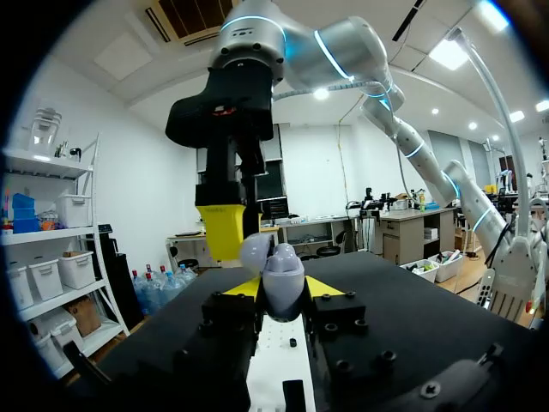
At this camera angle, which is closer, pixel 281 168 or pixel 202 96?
pixel 202 96

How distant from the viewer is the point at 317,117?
2782mm

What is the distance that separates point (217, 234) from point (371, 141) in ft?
10.92

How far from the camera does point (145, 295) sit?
1260 mm

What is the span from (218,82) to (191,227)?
3.29 meters

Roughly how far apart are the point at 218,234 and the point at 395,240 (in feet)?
6.42

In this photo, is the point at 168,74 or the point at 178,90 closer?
the point at 168,74

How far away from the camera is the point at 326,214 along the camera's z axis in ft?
9.79

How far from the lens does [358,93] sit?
2019mm

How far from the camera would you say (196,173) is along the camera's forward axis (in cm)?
304.5

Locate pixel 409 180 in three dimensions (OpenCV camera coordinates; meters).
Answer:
(2.361, -0.538, 2.736)

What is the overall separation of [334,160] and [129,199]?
3.22 m

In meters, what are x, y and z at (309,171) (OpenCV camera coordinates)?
(0.453, -0.656, 3.027)

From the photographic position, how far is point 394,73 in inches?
56.09

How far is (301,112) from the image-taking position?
2602 millimetres

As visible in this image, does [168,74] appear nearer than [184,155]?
Yes

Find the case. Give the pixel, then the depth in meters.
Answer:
[281, 278], 0.086 meters

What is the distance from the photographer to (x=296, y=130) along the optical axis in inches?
120.14
